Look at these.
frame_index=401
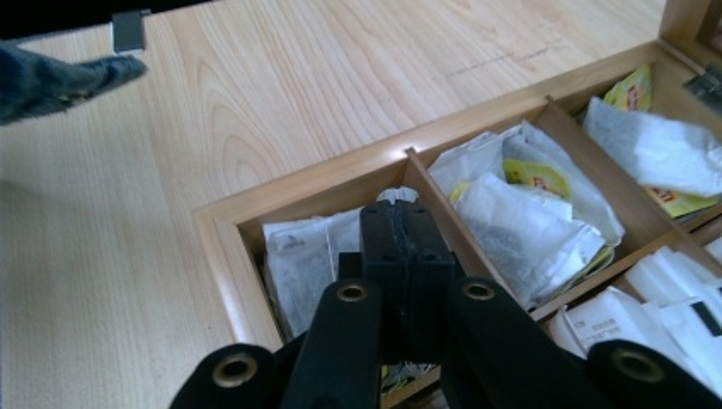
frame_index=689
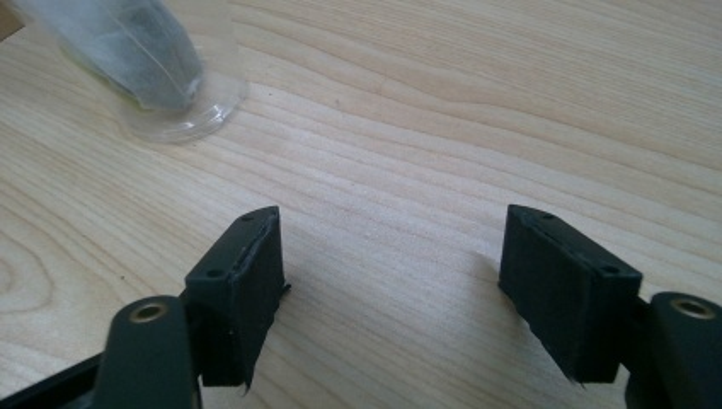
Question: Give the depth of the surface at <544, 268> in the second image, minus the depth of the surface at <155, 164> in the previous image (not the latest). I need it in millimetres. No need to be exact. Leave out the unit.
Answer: -146

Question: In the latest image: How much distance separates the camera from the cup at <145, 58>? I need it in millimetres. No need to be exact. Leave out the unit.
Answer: 107

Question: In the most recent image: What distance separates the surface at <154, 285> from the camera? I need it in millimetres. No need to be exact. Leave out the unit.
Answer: 106

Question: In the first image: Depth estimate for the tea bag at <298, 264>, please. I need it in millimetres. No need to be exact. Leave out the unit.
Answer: 125

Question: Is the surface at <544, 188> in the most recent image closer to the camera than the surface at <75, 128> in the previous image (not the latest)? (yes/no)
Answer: yes

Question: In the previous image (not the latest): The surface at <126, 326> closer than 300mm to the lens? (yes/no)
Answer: yes

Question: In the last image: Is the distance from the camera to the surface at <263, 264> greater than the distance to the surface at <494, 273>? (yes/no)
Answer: no

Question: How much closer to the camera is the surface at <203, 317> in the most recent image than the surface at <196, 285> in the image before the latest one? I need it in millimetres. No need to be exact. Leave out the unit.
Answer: 123

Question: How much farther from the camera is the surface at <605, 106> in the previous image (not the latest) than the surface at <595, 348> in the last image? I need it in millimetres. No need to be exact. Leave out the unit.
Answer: 101

